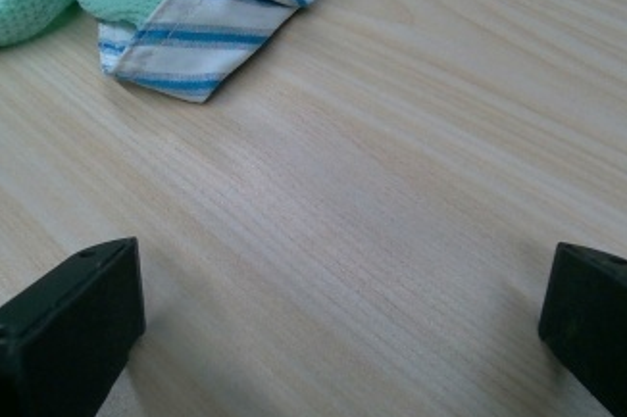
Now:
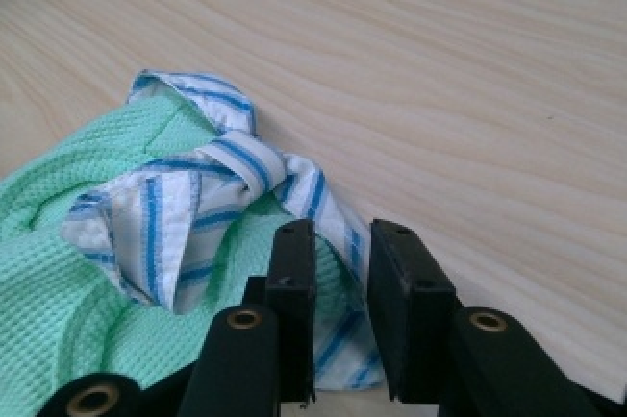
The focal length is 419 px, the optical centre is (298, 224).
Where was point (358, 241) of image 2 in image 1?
out of view
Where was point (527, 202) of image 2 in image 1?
out of view
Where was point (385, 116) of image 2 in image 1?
out of view
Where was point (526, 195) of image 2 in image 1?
out of view
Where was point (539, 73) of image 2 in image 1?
out of view
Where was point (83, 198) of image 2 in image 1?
out of view
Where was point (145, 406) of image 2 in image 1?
on the gripper
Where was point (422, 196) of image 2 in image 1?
out of view
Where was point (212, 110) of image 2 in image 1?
out of view
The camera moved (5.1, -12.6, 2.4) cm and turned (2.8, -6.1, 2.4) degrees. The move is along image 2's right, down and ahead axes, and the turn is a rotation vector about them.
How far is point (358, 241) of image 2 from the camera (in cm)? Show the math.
Same point in image 1: out of view, so can't triangulate
Depth ≈ 12.2 cm
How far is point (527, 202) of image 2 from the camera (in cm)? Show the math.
Same point in image 1: out of view, so can't triangulate
Depth ≈ 14.6 cm
